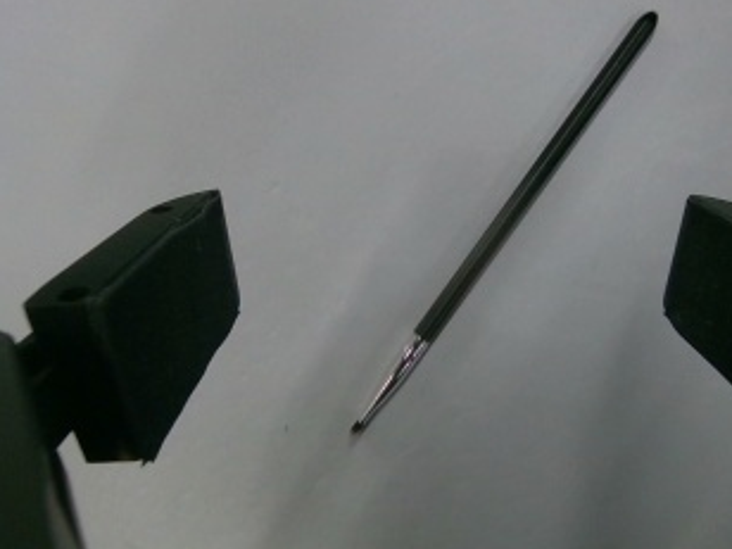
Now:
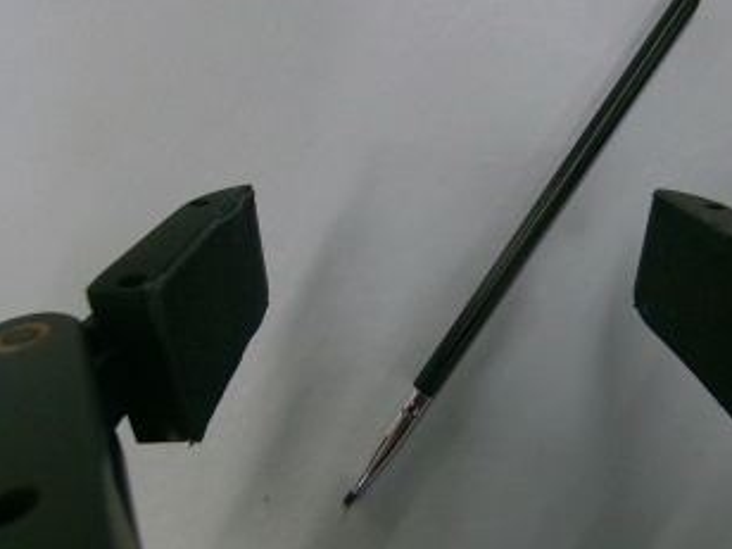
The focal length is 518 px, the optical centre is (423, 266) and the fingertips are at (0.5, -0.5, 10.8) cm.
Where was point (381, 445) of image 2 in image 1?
[384, 384]
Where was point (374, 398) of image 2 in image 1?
[379, 343]
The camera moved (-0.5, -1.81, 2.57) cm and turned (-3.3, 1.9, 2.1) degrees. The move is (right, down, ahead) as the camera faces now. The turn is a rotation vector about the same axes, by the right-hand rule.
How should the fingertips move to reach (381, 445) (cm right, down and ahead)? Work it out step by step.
Match in image 1: (384, 384)
Lens distortion: small
Corrected for the turn = (384, 384) rotated by (3.3, -1.9, -2.1) degrees = (371, 355)
Parallax in y = 355 - 445 = -90 px
Pixels from centre = 355 - 266 = 89 px
Depth = (focal length * move down - pixels from centre * move ahead) / parallax = (518 * (-1.81) - 89 * 2.57) / (-90) = (-937.58 - 228.73) / (-90) = -1166.31 / (-90) = 13.0 cm
Right of the camera = (x - centre x) * depth / focal length = (381 - 423) * 13.0 / 518 = -1.1 cm
Down from the camera = (y - centre y) * depth / focal length = (445 - 266) * 13.0 / 518 = 4.5 cm
Offset = (right, down, depth) - fingertips = (-1.1, 4.5, 13.0) - (0.5, -0.5, 10.8) = (-1.6, 5.0, 2.2) cm
Between the fingers? no
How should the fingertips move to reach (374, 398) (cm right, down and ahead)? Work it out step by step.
Match in image 1: (379, 343)
Lens distortion: small
Corrected for the turn = (379, 343) rotated by (3.3, -1.9, -2.1) degrees = (364, 315)
Parallax in y = 315 - 398 = -83 px
Pixels from centre = 315 - 266 = 49 px
Depth = (focal length * move down - pixels from centre * move ahead) / parallax = (518 * (-1.81) - 49 * 2.57) / (-83) = (-937.58 - 125.93) / (-83) = -1063.51 / (-83) = 12.8 cm
Right of the camera = (x - centre x) * depth / focal length = (374 - 423) * 12.8 / 518 = -1.2 cm
Down from the camera = (y - centre y) * depth / focal length = (398 - 266) * 12.8 / 518 = 3.3 cm
Offset = (right, down, depth) - fingertips = (-1.2, 3.3, 12.8) - (0.5, -0.5, 10.8) = (-1.7, 3.8, 2.0) cm
Between the fingers? no
